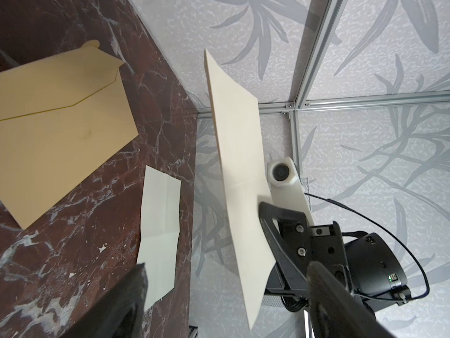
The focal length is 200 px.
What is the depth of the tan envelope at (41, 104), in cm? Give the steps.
Physical size ≈ 13.9 cm
Edges: (13, 68), (93, 172)
Size in pixels = √((93 - 13)² + (172 - 68)²) = 131 px
Depth = focal length × physical size / size in pixels = 200 × 13.9 / 131 = 21.2 cm
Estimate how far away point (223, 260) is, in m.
0.73
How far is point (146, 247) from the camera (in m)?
0.40
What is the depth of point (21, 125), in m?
0.20
